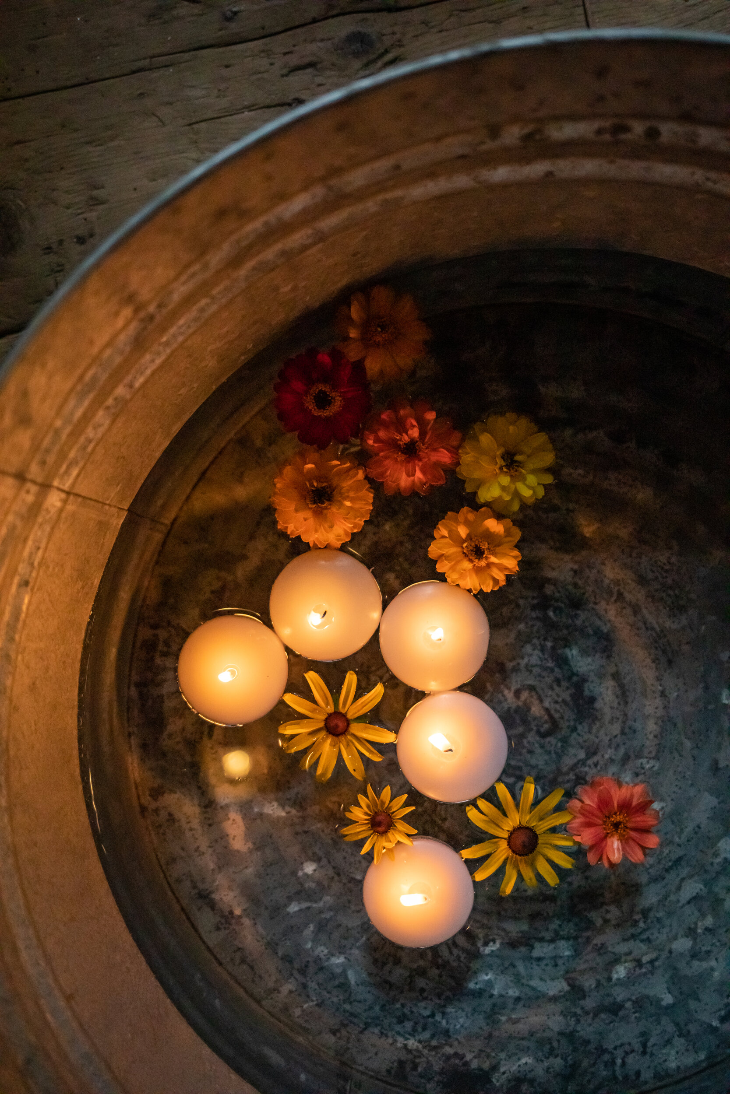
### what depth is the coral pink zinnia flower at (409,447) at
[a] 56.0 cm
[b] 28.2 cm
[a] 56.0 cm

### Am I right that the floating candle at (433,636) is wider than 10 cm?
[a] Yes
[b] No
[b] No

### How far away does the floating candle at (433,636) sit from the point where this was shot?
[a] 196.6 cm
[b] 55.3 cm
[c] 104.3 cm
[b] 55.3 cm

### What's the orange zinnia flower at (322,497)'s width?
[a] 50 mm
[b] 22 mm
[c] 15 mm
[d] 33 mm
[a] 50 mm

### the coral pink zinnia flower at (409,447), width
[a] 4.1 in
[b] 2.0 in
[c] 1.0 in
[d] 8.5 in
[b] 2.0 in

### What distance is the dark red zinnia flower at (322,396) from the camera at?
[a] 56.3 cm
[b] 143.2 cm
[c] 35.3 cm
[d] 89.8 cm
[a] 56.3 cm

